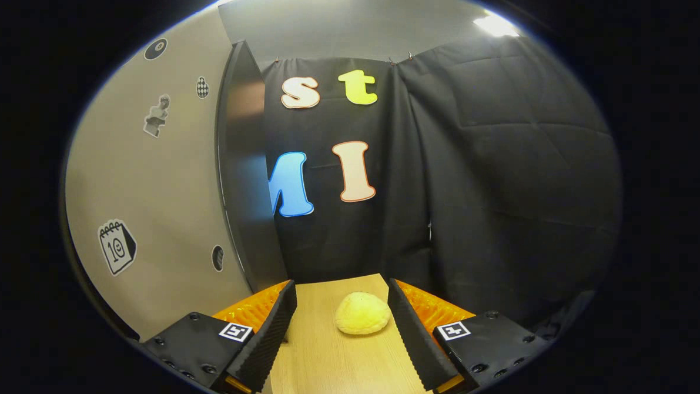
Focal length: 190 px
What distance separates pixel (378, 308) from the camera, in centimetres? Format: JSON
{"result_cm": 47.0}
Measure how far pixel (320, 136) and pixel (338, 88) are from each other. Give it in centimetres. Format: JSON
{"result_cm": 34.3}
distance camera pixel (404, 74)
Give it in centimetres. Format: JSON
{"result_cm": 83.9}
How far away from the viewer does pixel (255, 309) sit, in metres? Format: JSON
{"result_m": 0.087}
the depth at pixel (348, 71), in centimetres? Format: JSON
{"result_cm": 84.9}
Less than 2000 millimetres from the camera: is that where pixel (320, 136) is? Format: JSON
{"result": true}
